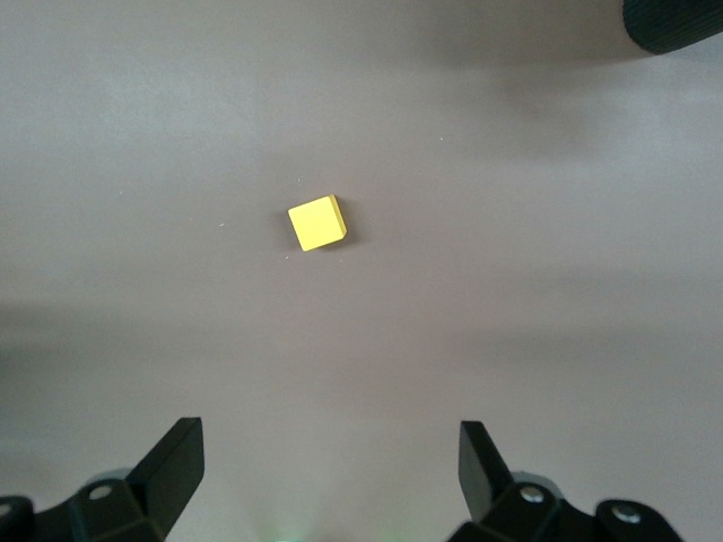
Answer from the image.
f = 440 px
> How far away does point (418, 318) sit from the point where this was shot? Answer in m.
The depth is 0.546 m.
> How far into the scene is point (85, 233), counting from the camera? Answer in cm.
54.6 cm, roughly.
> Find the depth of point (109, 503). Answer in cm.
Depth: 10.2 cm.
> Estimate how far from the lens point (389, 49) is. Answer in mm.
Looks like 477 mm.
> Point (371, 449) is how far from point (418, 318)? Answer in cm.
I'd say 19.8 cm.
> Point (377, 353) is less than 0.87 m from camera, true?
Yes.
